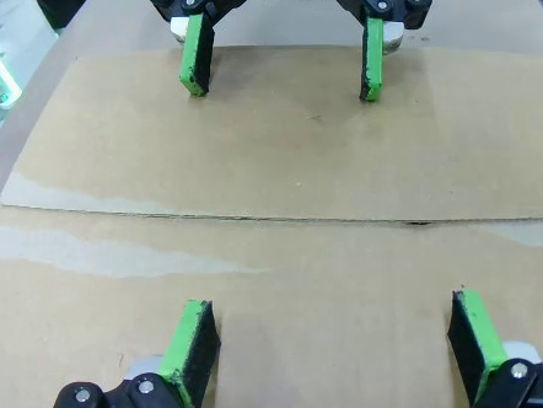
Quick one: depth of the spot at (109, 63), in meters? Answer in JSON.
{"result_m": 0.268}
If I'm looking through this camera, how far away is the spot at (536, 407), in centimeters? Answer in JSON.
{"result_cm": 9.1}
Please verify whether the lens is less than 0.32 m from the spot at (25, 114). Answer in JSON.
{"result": false}
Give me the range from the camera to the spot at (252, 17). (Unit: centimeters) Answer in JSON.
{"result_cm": 45.2}
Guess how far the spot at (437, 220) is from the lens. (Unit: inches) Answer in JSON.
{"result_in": 7.1}
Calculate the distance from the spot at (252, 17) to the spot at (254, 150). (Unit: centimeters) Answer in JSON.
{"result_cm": 29.8}
